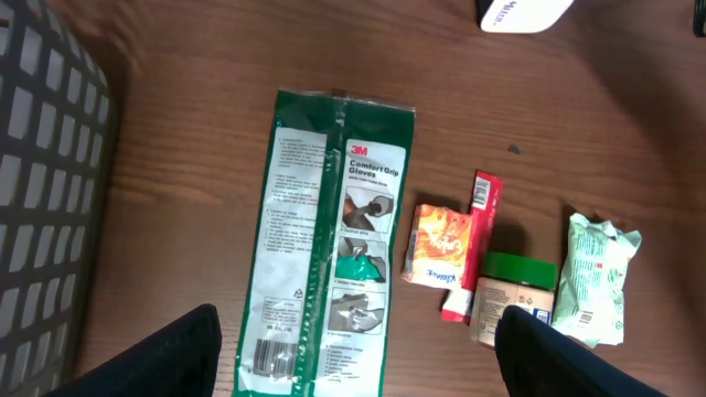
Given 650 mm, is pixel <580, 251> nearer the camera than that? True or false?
true
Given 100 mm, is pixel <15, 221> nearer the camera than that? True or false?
false
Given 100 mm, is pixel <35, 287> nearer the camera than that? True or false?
false
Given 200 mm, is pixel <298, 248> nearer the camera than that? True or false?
false
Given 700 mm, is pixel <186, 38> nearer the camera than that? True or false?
true
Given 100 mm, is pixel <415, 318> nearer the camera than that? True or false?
false
